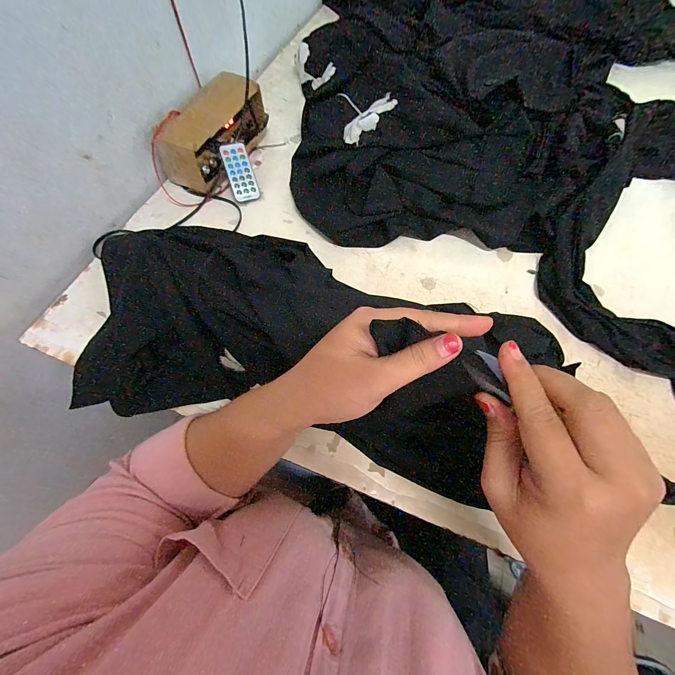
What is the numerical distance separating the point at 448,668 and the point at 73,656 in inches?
8.39

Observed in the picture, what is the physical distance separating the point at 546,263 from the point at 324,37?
1.788ft

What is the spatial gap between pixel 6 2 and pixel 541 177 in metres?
0.63

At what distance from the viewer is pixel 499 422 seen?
0.612 feet

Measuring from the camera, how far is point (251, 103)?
18.66 inches

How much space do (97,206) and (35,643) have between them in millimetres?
460

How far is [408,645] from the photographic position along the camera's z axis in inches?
8.13

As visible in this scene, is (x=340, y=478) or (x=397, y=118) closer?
(x=340, y=478)

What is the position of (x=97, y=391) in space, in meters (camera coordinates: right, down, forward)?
(-0.275, 0.062, 0.356)

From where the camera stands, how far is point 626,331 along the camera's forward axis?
0.38 metres

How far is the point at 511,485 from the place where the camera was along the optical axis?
7.03 inches

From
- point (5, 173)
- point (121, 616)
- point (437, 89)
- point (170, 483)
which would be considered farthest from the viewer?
point (437, 89)

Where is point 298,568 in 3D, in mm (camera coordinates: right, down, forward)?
(-28, 166, 223)

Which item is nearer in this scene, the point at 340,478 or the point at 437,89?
the point at 340,478

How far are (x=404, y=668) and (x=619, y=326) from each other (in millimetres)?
427

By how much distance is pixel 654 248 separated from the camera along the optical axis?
0.48 metres

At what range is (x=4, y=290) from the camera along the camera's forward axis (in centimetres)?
36.0

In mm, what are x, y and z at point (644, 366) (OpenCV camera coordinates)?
(369, 35, 373)

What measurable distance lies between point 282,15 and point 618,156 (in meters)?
0.67

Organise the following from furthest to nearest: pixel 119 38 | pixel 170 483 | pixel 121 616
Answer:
1. pixel 119 38
2. pixel 170 483
3. pixel 121 616

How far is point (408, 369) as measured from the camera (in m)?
0.18

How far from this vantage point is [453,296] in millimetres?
425
